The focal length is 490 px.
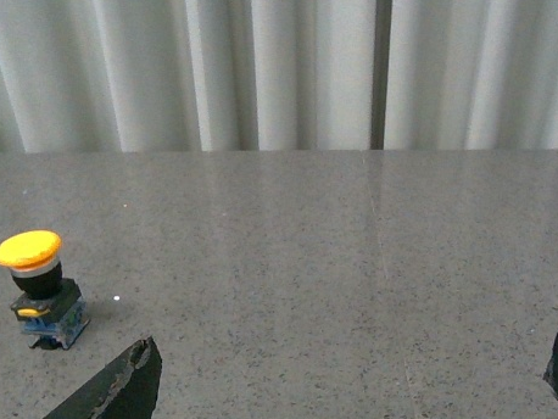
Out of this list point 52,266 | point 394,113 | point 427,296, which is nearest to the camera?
point 52,266

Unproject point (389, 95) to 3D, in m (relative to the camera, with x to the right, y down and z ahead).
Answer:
(0.151, -0.155, 0.668)

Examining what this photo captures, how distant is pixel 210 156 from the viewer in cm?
67.4

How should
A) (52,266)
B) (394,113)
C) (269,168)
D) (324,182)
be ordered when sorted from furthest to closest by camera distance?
(394,113), (269,168), (324,182), (52,266)

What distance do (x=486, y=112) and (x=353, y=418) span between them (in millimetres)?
528

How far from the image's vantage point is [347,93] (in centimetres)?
67.3

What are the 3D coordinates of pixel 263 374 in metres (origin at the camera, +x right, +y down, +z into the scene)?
(-0.010, 0.107, 0.309)

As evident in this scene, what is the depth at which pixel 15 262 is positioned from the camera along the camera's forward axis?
0.307 meters

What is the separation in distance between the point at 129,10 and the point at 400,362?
562 millimetres

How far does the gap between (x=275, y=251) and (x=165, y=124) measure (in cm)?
36.2

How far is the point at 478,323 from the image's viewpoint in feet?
1.130

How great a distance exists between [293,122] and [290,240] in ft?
0.937

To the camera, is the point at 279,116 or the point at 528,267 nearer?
the point at 528,267

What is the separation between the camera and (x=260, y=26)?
643 mm

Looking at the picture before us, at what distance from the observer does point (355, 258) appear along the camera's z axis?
431mm

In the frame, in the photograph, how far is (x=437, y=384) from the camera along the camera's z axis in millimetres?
295

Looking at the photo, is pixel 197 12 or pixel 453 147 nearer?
pixel 197 12

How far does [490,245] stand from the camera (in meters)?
0.442

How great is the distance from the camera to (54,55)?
0.686 meters

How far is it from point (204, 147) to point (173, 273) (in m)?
0.335

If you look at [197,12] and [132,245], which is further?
[197,12]

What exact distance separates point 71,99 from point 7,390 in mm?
508

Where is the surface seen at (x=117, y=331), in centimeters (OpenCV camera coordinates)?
(-11.7, 9.0, 35.3)
